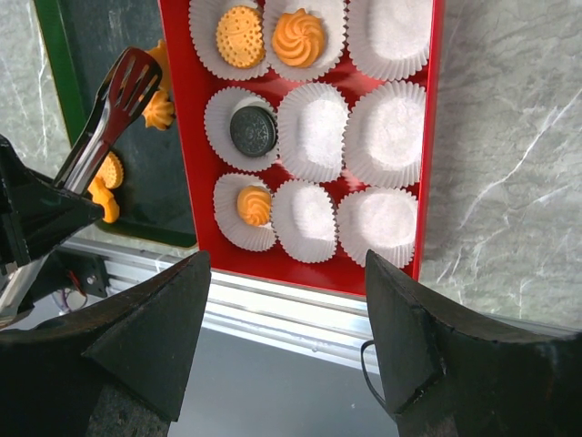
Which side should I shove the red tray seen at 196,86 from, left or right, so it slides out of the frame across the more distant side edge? left
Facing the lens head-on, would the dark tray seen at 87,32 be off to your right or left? right
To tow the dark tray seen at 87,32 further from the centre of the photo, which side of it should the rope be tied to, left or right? left
